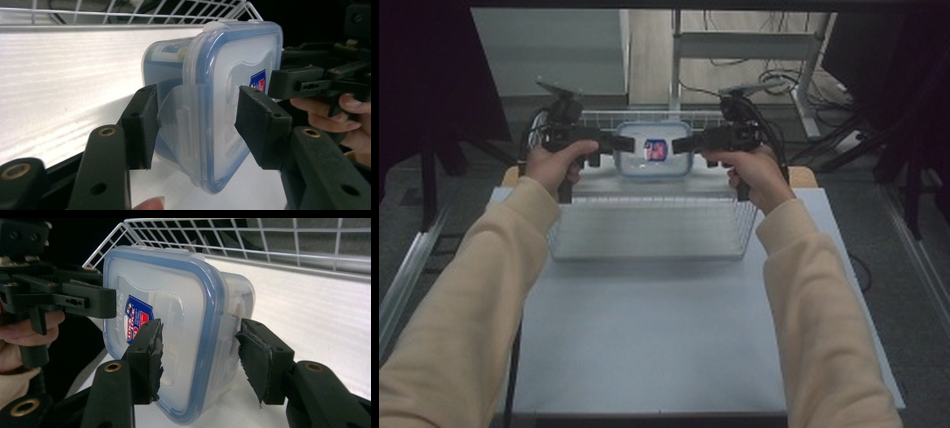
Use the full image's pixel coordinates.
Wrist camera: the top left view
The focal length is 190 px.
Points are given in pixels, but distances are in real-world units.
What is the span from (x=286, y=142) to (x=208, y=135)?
0.045 m

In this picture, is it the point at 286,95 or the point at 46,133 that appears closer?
the point at 286,95

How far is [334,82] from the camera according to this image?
0.148 meters

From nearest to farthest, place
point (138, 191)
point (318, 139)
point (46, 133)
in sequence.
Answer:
point (318, 139) → point (46, 133) → point (138, 191)

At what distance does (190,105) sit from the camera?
109 mm

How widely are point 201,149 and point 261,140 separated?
0.140ft

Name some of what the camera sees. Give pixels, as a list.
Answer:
- lidded plastic container (218, 100)

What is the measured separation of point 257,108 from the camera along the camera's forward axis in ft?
0.283

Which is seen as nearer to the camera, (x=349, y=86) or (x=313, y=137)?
(x=313, y=137)

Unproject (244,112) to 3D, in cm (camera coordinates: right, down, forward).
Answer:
(3.1, 0.4, 10.0)

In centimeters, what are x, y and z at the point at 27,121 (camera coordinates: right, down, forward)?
(-16.4, 1.7, 19.5)

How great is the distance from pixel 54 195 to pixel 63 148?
172mm

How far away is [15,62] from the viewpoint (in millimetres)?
202

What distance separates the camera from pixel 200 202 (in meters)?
0.373

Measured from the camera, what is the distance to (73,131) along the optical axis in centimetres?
21.7

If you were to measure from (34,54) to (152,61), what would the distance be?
0.168 metres

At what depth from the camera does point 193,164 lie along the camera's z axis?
12.1cm

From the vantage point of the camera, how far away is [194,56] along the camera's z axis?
0.099 meters
